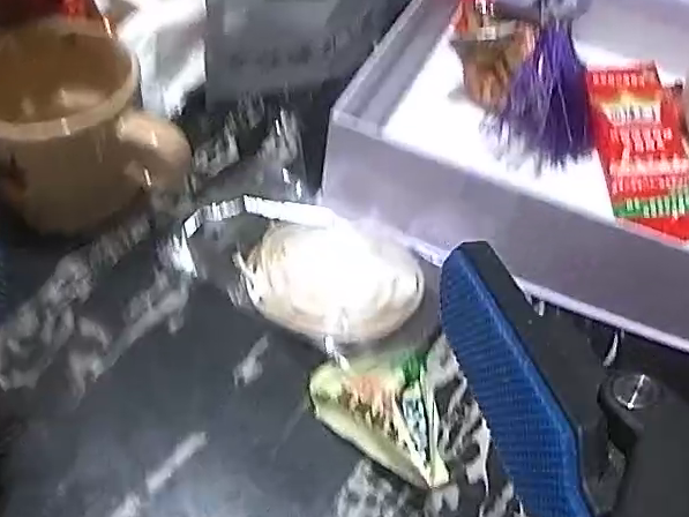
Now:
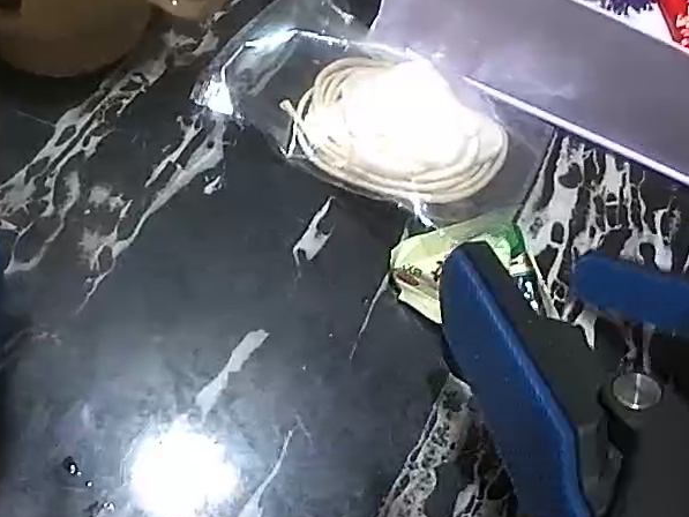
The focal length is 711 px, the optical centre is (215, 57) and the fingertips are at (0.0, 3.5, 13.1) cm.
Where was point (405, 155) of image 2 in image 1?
[328, 303]
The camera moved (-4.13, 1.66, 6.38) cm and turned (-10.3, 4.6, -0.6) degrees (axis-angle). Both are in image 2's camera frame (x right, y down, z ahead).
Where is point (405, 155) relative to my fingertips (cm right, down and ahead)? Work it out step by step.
Match in image 1: (328, 303)
Lens distortion: large, but it has little effect on this depth
With the camera's turn undone = (328, 303) rotated by (10.3, -4.6, 0.6) degrees = (265, 166)
Shift in x = 265 - 405 = -140 px
Pixels from centre = 265 - 215 = 50 px
Depth = (focal length * move right - pixels from centre * move ahead) / shift = (711 * (-4.13) - 50 * 6.38) / (-140) = (-2936.43 - 319) / (-140) = -3255.43 / (-140) = 23.3 cm
Right of the camera: about 6.5 cm
Down from the camera: about 3.3 cm
From the fingertips = (right, down, depth) - fingertips = (6.5, 3.3, 23.3) - (0.0, 3.5, 13.1) = (6.5, -0.2, 10.2) cm
Between the fingers? no
